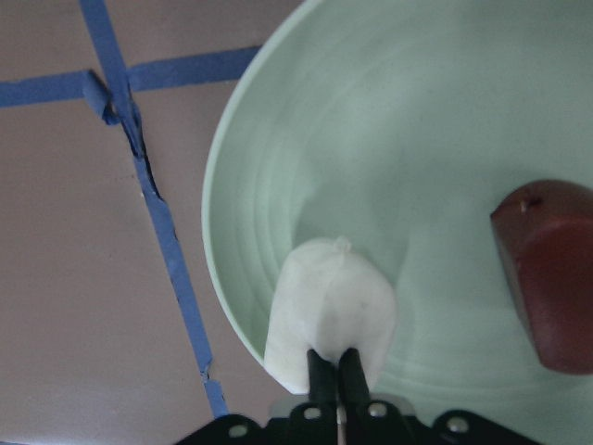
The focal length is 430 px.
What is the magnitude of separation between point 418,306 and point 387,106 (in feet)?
0.282

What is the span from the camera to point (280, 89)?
135 mm

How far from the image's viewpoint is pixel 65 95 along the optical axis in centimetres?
16.8

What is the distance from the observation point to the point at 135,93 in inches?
6.40

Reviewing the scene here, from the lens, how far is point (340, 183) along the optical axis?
0.161 metres

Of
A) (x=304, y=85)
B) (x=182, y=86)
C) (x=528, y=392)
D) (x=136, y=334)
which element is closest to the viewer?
(x=304, y=85)

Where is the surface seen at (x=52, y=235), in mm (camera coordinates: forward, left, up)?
(204, 117, -6)

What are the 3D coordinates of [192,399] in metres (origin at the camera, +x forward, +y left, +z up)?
(0.245, 0.061, -0.100)

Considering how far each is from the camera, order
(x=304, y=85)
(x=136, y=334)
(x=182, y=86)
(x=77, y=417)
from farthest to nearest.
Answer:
(x=77, y=417) → (x=136, y=334) → (x=182, y=86) → (x=304, y=85)

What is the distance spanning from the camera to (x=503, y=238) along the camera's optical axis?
13.7 centimetres

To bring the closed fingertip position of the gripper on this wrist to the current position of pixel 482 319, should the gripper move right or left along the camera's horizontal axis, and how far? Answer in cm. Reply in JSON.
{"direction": "right", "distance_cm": 6.4}

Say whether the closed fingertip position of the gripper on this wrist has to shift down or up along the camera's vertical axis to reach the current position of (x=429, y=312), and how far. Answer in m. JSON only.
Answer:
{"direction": "up", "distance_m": 0.020}

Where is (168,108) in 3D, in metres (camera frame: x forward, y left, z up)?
(0.163, 0.050, 0.044)

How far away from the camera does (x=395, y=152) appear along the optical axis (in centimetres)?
15.2

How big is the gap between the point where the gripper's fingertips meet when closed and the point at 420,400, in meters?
0.061

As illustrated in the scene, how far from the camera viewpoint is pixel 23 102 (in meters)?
0.173

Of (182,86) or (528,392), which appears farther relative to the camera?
(528,392)

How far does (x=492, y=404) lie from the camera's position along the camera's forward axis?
19.0 cm

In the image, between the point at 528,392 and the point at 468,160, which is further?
the point at 528,392

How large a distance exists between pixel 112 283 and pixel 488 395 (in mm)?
184

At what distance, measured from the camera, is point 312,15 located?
4.53 inches

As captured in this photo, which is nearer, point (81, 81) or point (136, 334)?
point (81, 81)

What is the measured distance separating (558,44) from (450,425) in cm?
11.1

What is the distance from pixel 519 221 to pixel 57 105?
0.572ft

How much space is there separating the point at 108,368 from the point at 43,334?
4.1 cm

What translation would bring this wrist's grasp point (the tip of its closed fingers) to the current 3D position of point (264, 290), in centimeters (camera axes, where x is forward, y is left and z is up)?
(1.9, 2.7, 3.0)

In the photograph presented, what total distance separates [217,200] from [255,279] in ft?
0.134
